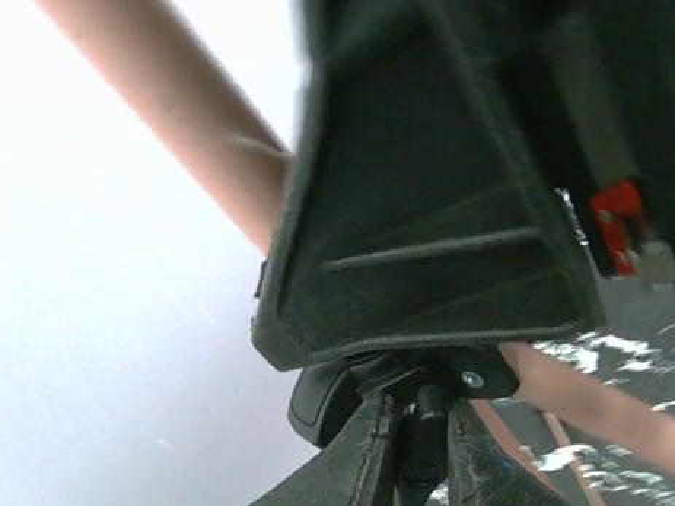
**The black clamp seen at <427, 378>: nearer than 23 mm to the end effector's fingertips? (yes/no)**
yes

